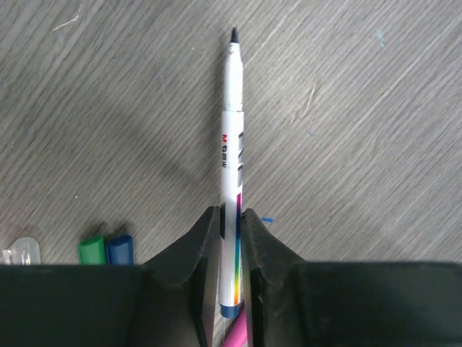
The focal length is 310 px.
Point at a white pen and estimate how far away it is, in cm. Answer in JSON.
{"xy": [231, 187], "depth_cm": 13.2}
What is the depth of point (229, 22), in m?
0.145
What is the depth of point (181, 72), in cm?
14.8
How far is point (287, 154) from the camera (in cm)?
17.2
